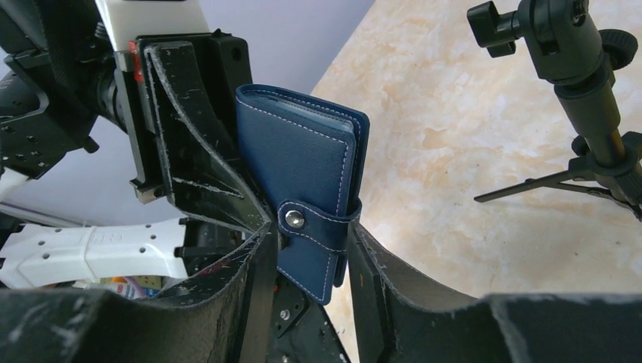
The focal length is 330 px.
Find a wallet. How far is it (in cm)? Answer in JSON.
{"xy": [301, 132], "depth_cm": 14.6}
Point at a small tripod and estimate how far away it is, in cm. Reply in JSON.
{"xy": [578, 53], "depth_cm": 11.9}
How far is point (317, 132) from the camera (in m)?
0.141
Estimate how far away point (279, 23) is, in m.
0.612
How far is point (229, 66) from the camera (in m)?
0.188
